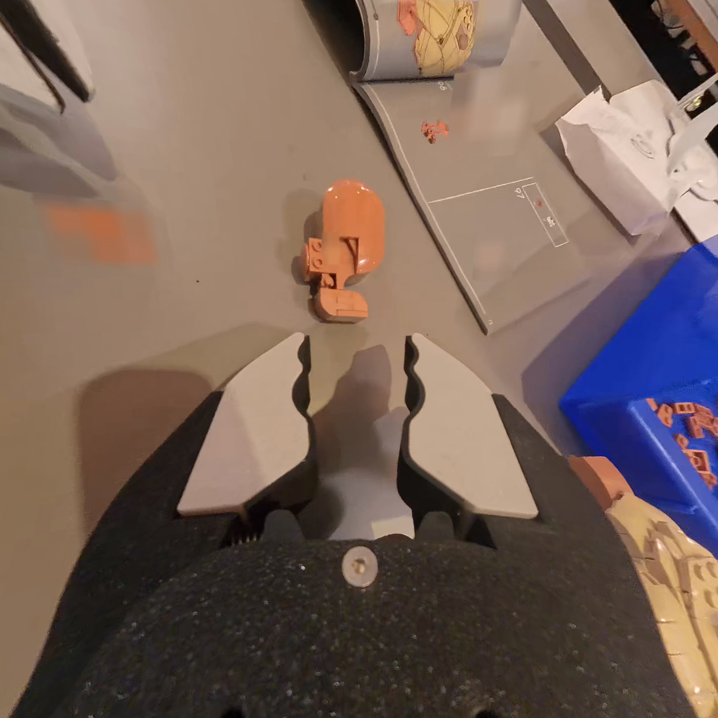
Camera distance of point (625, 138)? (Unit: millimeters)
258 millimeters

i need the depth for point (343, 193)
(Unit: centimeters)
14.5 centimeters

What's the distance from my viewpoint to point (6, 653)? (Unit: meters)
0.097 meters

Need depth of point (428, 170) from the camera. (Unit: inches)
8.1 inches

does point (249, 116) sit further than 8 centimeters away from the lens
Yes

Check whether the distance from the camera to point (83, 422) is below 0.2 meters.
Yes

